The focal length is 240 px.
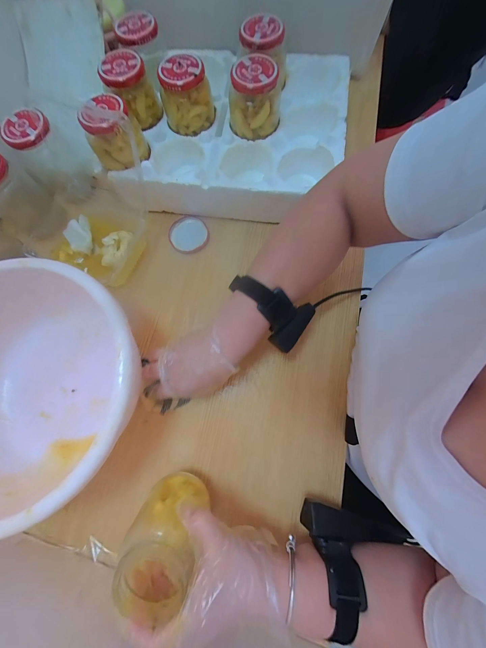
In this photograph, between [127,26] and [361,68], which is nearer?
[127,26]

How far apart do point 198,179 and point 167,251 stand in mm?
129

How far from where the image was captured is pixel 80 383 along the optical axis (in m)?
0.381

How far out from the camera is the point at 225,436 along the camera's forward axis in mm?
370

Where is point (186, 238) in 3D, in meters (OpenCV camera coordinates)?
(-0.104, -0.156, 0.439)

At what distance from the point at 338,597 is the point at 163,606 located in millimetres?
168

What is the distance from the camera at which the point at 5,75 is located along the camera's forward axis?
445 millimetres

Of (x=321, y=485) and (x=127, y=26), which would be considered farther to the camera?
(x=127, y=26)

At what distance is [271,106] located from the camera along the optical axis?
382mm

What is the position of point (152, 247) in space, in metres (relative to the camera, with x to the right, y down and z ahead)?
(-0.164, -0.139, 0.436)

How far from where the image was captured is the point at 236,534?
0.254 meters

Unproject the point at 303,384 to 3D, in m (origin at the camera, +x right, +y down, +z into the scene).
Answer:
(0.093, 0.093, 0.371)

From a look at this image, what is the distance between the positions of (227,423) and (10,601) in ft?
1.268

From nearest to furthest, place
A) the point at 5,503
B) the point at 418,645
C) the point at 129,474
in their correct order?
the point at 418,645 → the point at 5,503 → the point at 129,474

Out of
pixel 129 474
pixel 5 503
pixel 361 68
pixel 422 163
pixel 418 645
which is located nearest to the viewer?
pixel 422 163

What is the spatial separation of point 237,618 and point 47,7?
92.3 centimetres

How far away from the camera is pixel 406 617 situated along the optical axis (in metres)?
0.225

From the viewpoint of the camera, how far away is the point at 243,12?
1.375 feet

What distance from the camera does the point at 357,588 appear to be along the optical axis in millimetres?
240

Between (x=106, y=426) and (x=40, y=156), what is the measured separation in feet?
1.442

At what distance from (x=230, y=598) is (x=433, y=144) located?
42.5 centimetres

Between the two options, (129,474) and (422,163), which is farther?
(129,474)

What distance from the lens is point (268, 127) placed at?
1.363 feet
